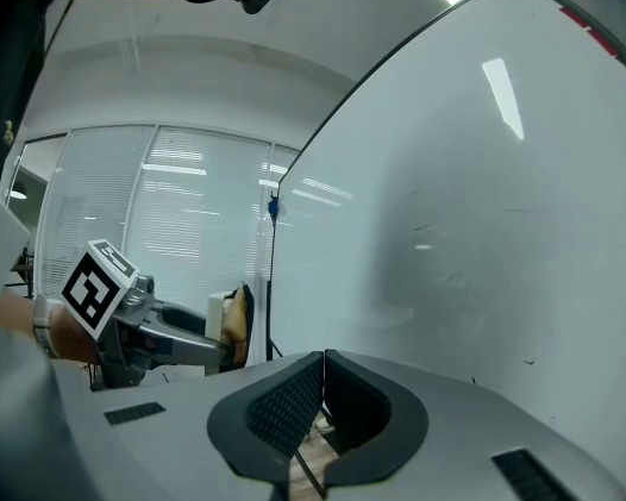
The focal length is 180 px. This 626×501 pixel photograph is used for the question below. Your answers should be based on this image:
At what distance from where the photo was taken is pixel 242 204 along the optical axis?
1.313 m

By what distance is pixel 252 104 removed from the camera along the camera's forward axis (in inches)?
55.36

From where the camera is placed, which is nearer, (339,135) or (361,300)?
(361,300)

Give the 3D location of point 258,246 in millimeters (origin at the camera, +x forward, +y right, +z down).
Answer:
(1336, -406, -28)

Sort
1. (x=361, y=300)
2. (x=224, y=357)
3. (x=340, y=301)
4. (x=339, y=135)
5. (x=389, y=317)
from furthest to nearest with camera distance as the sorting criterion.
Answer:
(x=339, y=135), (x=340, y=301), (x=361, y=300), (x=389, y=317), (x=224, y=357)

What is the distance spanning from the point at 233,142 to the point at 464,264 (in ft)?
5.498

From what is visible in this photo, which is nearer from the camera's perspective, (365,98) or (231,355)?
(231,355)

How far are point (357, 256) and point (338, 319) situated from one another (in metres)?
0.147

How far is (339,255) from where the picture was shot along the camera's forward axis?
1.300ft

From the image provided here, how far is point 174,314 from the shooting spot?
0.212 meters

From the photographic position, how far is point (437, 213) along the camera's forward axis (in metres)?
0.200

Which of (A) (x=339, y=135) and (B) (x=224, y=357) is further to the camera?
(A) (x=339, y=135)

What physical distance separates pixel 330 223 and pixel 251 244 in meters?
0.999

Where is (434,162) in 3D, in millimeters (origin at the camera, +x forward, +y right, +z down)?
(205, 166, -126)

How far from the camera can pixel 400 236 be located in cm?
25.3

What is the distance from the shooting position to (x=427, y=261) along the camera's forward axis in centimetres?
20.7

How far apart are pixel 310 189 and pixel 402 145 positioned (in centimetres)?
37.2

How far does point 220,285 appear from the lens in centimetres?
120.6

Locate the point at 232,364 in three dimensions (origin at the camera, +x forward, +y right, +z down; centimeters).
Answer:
(17.7, -9.4, 12.8)

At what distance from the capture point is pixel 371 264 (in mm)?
302

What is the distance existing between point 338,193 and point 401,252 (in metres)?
0.240

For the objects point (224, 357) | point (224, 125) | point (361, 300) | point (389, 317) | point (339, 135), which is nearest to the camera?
point (224, 357)

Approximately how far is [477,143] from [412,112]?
0.142 meters
